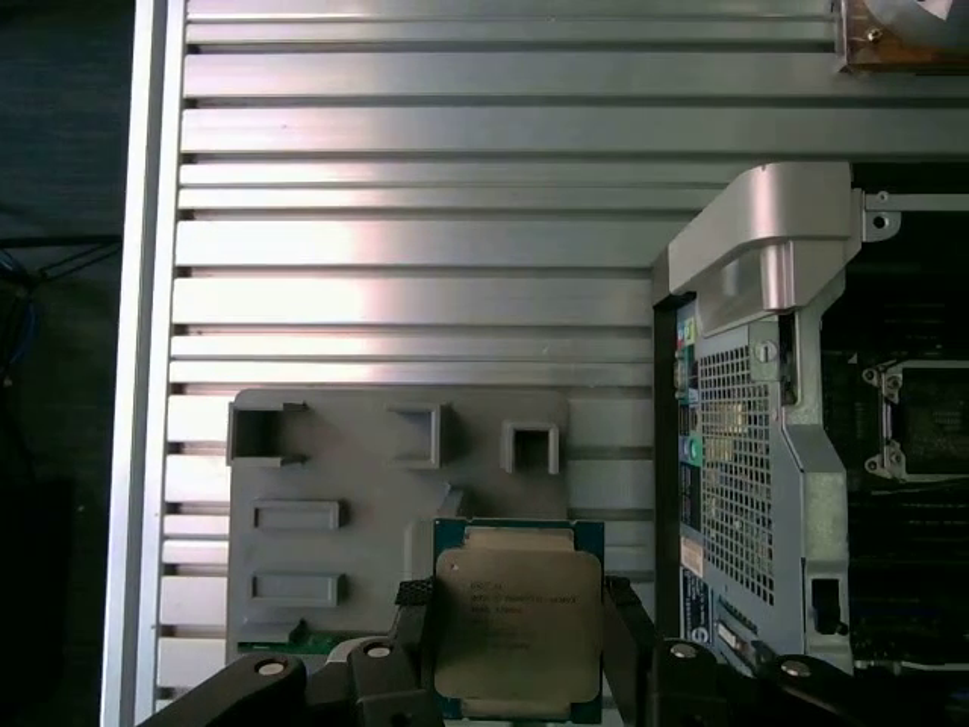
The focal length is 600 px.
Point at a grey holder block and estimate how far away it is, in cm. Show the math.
Position in the image: (530, 443)
Edges: (502, 447), (559, 449)
Span in the image = sqrt((559 - 502)**2 + (449 - 447)**2) = 57 px
Actual span ~ 3.3 cm
Distance = focal length * actual span / span in the image = 600 * 3.3 / 57 = 34.7 cm
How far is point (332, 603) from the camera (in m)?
0.37
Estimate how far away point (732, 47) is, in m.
0.41
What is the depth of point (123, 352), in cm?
40.5
